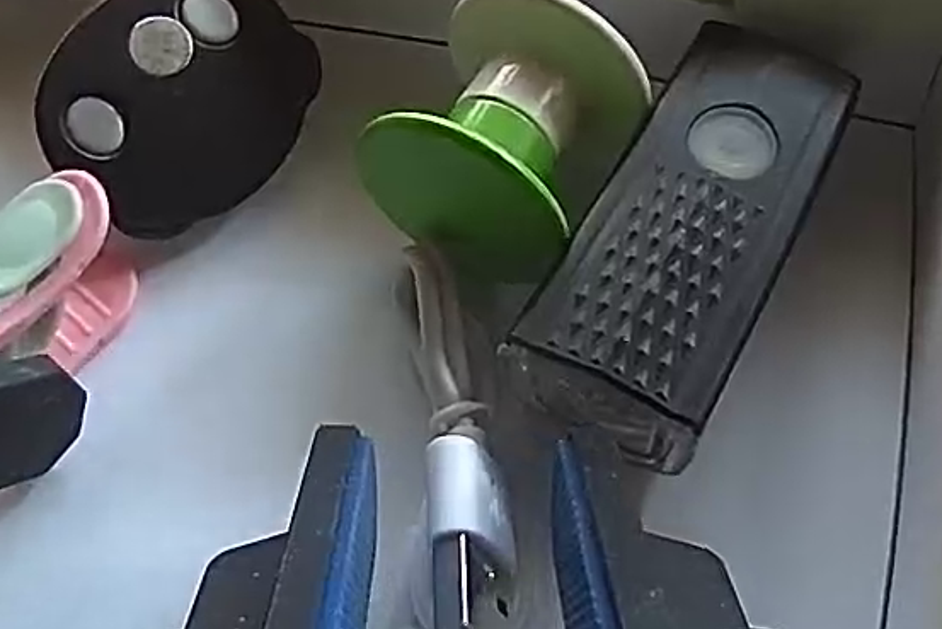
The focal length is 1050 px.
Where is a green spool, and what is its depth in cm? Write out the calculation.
Pixel: (493, 181)
Edge pixels: (431, 244), (579, 3)
Size in pixels = sqrt((579 - 431)**2 + (244 - 3)**2) = 283 px
Physical size ~ 4.0 cm
Depth = focal length * physical size / size in pixels = 1050 * 4.0 / 283 = 14.8 cm
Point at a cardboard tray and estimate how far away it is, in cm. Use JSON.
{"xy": [852, 466], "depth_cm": 13.5}
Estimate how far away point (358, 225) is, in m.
0.165
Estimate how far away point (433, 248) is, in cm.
14.8
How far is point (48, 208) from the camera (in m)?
0.144
